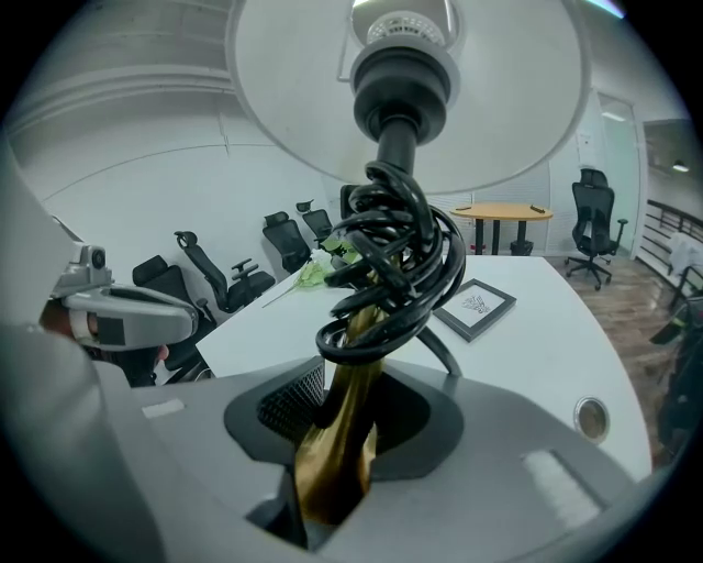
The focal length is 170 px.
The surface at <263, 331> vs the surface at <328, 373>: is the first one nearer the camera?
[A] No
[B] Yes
A
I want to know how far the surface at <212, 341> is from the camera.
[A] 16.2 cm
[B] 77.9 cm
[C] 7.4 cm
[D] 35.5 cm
D
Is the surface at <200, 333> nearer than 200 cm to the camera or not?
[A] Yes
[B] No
A
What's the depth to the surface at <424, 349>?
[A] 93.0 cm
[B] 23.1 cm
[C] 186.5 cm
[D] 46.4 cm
B
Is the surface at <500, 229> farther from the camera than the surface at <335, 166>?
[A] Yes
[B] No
A
